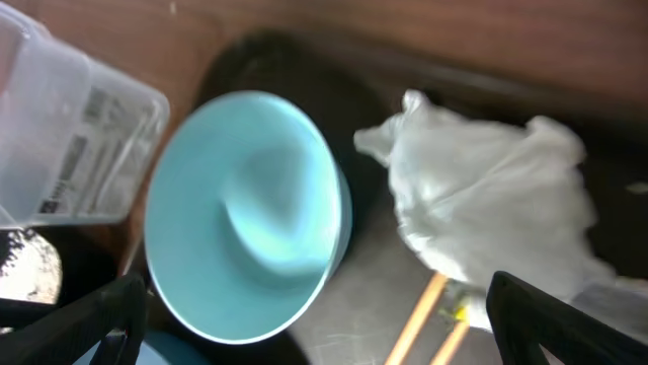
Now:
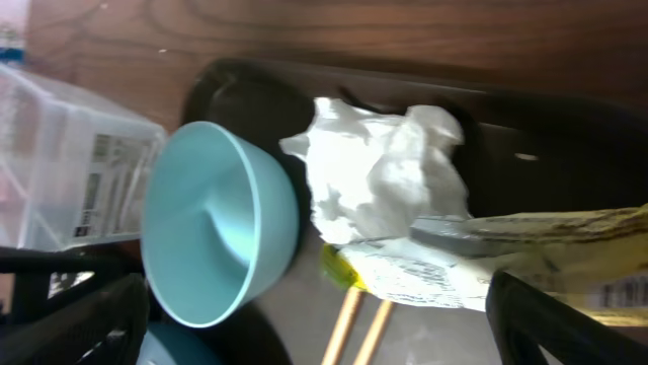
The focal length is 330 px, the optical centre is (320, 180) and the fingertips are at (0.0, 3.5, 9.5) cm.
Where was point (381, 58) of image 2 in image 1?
[471, 60]
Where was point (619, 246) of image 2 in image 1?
out of view
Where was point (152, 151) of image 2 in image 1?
[151, 121]
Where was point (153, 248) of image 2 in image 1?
[156, 240]
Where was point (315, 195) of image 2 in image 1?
[399, 202]
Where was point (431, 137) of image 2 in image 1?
[560, 155]
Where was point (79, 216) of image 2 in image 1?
[51, 187]
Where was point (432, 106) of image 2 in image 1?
[557, 121]
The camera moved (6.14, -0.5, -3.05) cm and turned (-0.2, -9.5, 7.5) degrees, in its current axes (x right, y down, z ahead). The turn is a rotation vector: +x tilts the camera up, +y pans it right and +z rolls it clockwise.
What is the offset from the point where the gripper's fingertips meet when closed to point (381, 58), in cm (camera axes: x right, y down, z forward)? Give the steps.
Same point in image 1: (471, 60)
Lens distortion: small
Without the rotation = (471, 60) rotated by (0.2, 9.5, -7.5) degrees = (524, 23)
Disparity in x = 524 - 381 = 143 px
Pixels from centre = 524 - 320 = 204 px
Depth = (focal length * move right - pixels from centre * move ahead) / disparity = (330 * 6.14 - 204 * (-3.05)) / 143 = (2026.2 - (-622.2)) / 143 = 2648.4 / 143 = 18.5 cm
Right of the camera = (x - centre x) * depth / focal length = (381 - 320) * 18.5 / 330 = 3.4 cm
Down from the camera = (y - centre y) * depth / focal length = (58 - 180) * 18.5 / 330 = -6.8 cm
Offset = (right, down, depth) - fingertips = (3.4, -6.8, 18.5) - (0.0, 3.5, 9.5) = (3.4, -10.3, 9.0) cm
Between the fingers? no
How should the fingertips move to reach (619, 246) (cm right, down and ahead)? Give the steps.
Same point in image 1: out of view, so can't triangulate
Depth by eye ≈ 9.5 cm
Right of the camera = (x - centre x) * depth / focal length = (619 - 320) * 9.5 / 330 = 8.6 cm
Down from the camera = (y - centre y) * depth / focal length = (246 - 180) * 9.5 / 330 = 1.9 cm
Offset = (right, down, depth) - fingertips = (8.6, 1.9, 9.5) - (0.0, 3.5, 9.5) = (8.6, -1.6, 0.0) cm
Between the fingers? no
